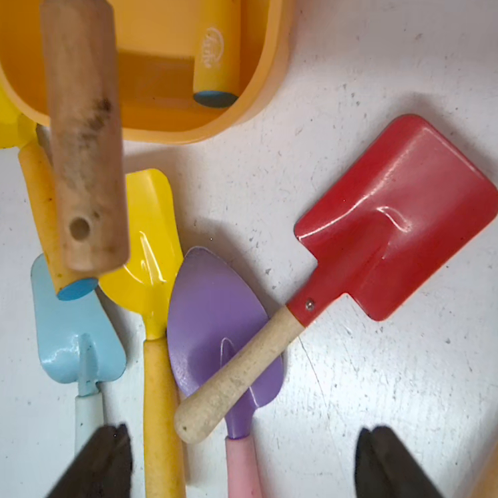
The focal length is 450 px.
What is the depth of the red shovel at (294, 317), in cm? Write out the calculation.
Physical size ~ 20.3 cm
Endpoints: (179, 433), (460, 152)
Apparent size = sqrt((460 - 179)**2 + (433 - 152)**2) = 397 px
Depth = focal length * physical size / apparent size = 450 * 20.3 / 397 = 23.0 cm
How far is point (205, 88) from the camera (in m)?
0.245
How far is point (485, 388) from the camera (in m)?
0.238
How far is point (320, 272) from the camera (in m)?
0.253
